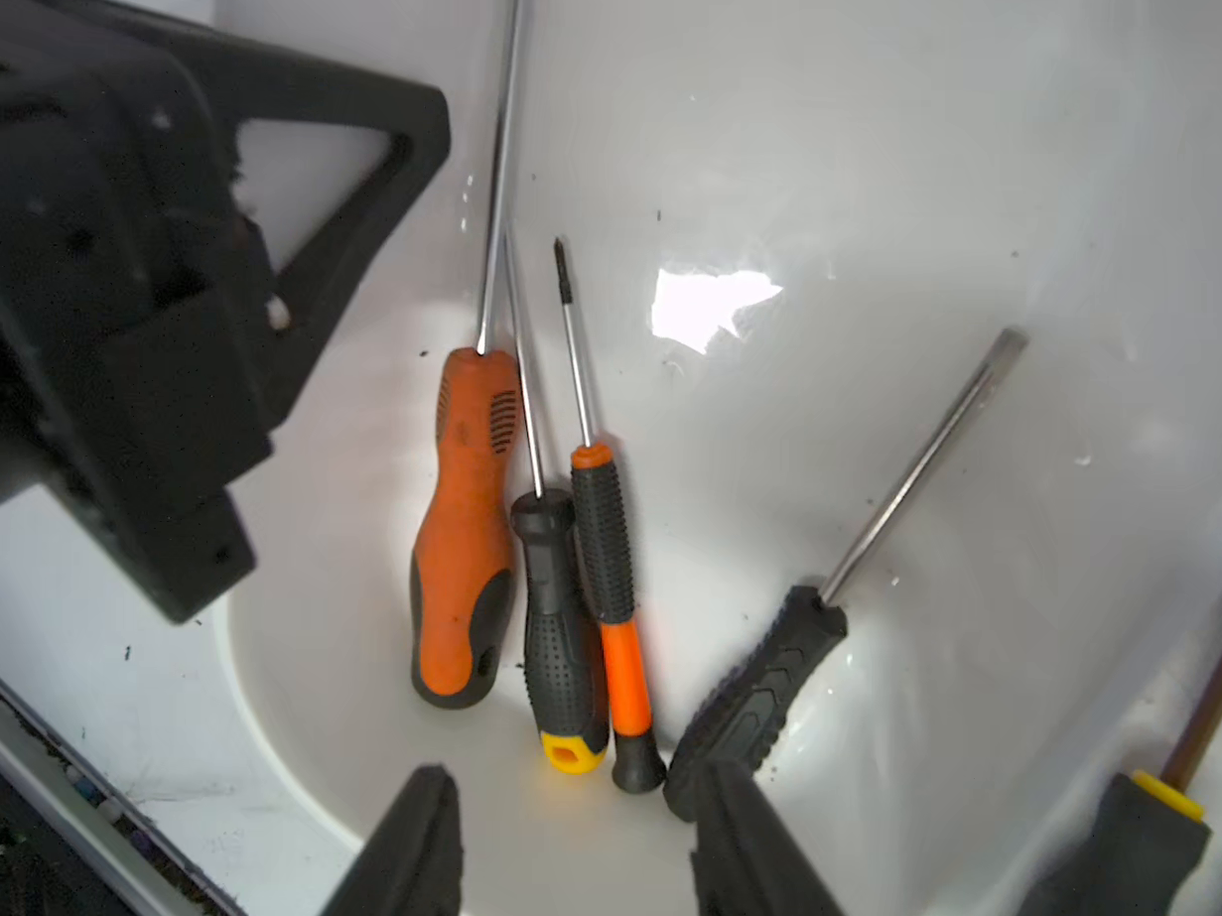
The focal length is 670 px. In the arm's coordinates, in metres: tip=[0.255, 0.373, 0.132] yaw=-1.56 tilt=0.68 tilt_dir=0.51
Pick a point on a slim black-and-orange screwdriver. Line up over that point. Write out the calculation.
Slim black-and-orange screwdriver: pixel (610, 580)
Spot straight below the gripper: (706, 655)
Offset right in the picture ≈ -0.023 m
Offset up in the picture ≈ 0.021 m
Picture right, in the arm's axes = (cos(yaw), sin(yaw)) = (cos(-1.56), sin(-1.56)) = (0.011, -1.000)
Picture up, in the arm's axes = (-sin(yaw), cos(yaw)) = (1.000, 0.011)
Move = offset right * picture right + offset up * picture up = -0.023 * (0.011, -1.000) + 0.021 * (1.000, 0.011) = (0.021, 0.023) m
Goal = tip + move = (0.255, 0.373) + (0.021, 0.023) = (0.276, 0.396) m
Distance to move = sqrt(0.021^2 + 0.023^2) = 0.031 m
Lined up to begin with (within 0.02 m)? 0.031 >= 0.02, so no
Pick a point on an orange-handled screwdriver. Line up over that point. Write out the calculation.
Orange-handled screwdriver: pixel (463, 539)
Spot straight below the gripper: (706, 655)
Offset right in the picture ≈ -0.061 m
Offset up in the picture ≈ 0.031 m
Picture right, in the arm's axes = (cos(yaw), sin(yaw)) = (cos(-1.56), sin(-1.56)) = (0.011, -1.000)
Picture up, in the arm's axes = (-sin(yaw), cos(yaw)) = (1.000, 0.011)
Move = offset right * picture right + offset up * picture up = -0.061 * (0.011, -1.000) + 0.031 * (1.000, 0.011) = (0.030, 0.061) m
Goal = tip + move = (0.255, 0.373) + (0.030, 0.061) = (0.285, 0.434) m
Distance to move = sqrt(0.030^2 + 0.061^2) = 0.068 m
Lined up to begin with (within 0.02 m)? 0.068 >= 0.02, so no
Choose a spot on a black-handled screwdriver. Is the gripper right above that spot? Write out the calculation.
Black-handled screwdriver: pixel (759, 692)
Spot straight below the gripper: (706, 655)
Offset right in the picture ≈ 0.016 m
Offset up in the picture ≈ -0.005 m
Picture right, in the arm's axes = (cos(yaw), sin(yaw)) = (cos(-1.56), sin(-1.56)) = (0.011, -1.000)
Picture up, in the arm's axes = (-sin(yaw), cos(yaw)) = (1.000, 0.011)
Move = offset right * picture right + offset up * picture up = 0.016 * (0.011, -1.000) + (-0.005) * (1.000, 0.011) = (-0.005, -0.016) m
Goal = tip + move = (0.255, 0.373) + (-0.005, -0.016) = (0.250, 0.357) m
Distance to move = sqrt((-0.005)^2 + (-0.016)^2) = 0.017 m
Lined up (within 0.02 m)? 0.017 < 0.02, so yes
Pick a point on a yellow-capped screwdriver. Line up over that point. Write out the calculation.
Yellow-capped screwdriver: pixel (556, 629)
Spot straight below the gripper: (706, 655)
Offset right in the picture ≈ -0.037 m
Offset up in the picture ≈ 0.007 m
Picture right, in the arm's axes = (cos(yaw), sin(yaw)) = (cos(-1.56), sin(-1.56)) = (0.011, -1.000)
Picture up, in the arm's axes = (-sin(yaw), cos(yaw)) = (1.000, 0.011)
Move = offset right * picture right + offset up * picture up = -0.037 * (0.011, -1.000) + 0.007 * (1.000, 0.011) = (0.007, 0.037) m
Goal = tip + move = (0.255, 0.373) + (0.007, 0.037) = (0.262, 0.410) m
Distance to move = sqrt(0.007^2 + 0.037^2) = 0.038 m
Lined up to begin with (within 0.02 m)? 0.038 >= 0.02, so no
